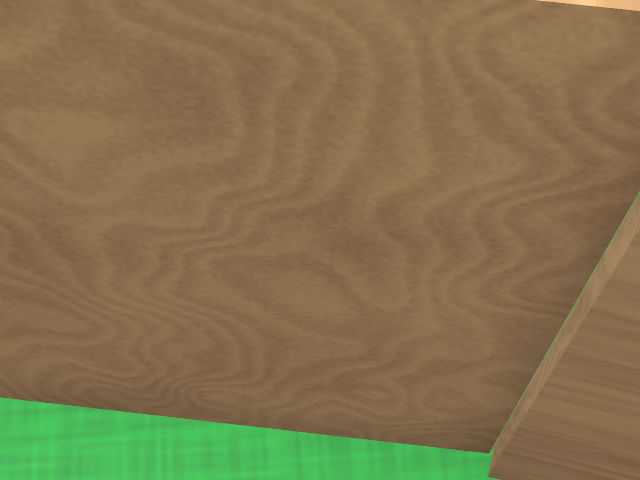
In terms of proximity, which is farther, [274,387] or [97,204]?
[274,387]

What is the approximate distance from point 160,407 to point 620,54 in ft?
0.997

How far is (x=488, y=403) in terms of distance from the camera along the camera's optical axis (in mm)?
435

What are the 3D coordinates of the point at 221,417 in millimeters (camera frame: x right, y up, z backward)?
(-43, -77, -488)

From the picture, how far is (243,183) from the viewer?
30.2 centimetres

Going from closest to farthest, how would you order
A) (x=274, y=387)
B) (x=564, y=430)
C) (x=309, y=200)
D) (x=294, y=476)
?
(x=309, y=200)
(x=564, y=430)
(x=274, y=387)
(x=294, y=476)

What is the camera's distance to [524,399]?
423 millimetres

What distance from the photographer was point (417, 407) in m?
0.448

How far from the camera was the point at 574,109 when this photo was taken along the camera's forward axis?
10.01 inches

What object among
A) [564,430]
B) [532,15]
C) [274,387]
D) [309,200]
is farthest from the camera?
[274,387]

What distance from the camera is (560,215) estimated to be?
0.978ft

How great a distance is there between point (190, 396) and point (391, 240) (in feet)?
0.577

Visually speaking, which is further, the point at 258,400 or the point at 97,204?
the point at 258,400

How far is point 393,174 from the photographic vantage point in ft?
0.947

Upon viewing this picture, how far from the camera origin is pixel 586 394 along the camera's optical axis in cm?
37.7

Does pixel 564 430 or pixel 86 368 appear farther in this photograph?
pixel 86 368

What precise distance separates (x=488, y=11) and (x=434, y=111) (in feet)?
0.126

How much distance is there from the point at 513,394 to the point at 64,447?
198 mm

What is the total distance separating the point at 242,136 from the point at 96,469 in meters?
0.251

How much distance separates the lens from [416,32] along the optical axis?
236 mm

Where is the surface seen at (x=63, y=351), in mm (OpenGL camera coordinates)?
(-99, -43, -435)

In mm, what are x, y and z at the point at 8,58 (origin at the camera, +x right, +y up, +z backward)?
(-72, 42, -261)
